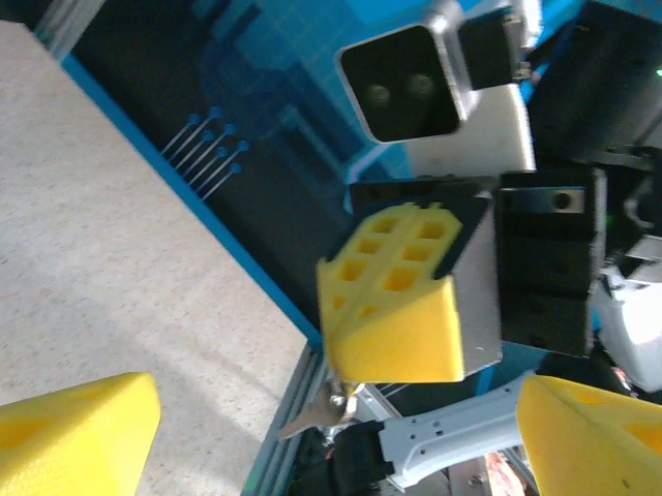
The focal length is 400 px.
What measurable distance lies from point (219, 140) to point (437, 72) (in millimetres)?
631

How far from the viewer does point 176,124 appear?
28.19 inches

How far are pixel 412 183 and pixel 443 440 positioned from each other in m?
0.361

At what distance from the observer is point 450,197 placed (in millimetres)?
145

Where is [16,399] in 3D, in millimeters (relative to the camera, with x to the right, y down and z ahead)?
(-272, 131, 345)

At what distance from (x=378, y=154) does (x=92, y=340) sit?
481mm

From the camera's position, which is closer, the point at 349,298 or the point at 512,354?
the point at 349,298

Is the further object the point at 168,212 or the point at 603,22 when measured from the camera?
the point at 168,212

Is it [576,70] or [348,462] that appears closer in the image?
[576,70]

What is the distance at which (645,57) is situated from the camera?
0.168 m

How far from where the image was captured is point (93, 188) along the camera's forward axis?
552 millimetres

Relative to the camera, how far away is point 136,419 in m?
0.085

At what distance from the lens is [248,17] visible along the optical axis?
62.9cm

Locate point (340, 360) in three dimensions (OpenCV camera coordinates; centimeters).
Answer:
(0.3, 3.2, 11.5)

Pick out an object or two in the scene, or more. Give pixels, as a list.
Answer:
- small metal key (329, 408)

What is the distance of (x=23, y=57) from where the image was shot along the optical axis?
23.39 inches

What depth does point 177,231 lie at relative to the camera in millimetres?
639

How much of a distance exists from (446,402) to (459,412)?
1.339ft
